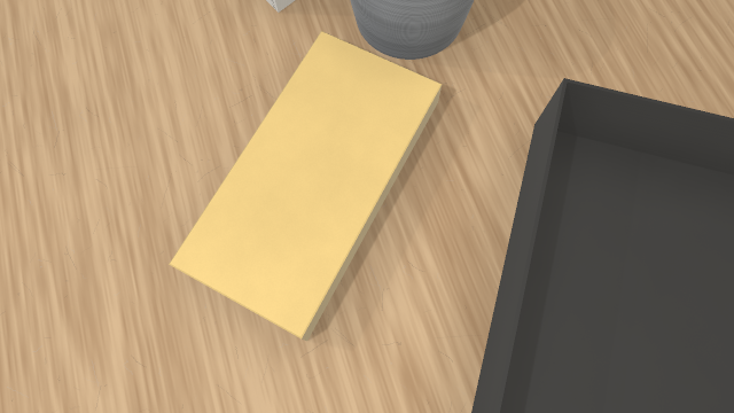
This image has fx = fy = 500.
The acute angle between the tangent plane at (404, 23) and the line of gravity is 5 degrees.
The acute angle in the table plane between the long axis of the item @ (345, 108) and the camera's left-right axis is 62 degrees.
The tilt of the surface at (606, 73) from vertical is 90 degrees.
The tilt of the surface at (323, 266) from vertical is 90 degrees.
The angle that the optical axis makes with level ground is 72 degrees.
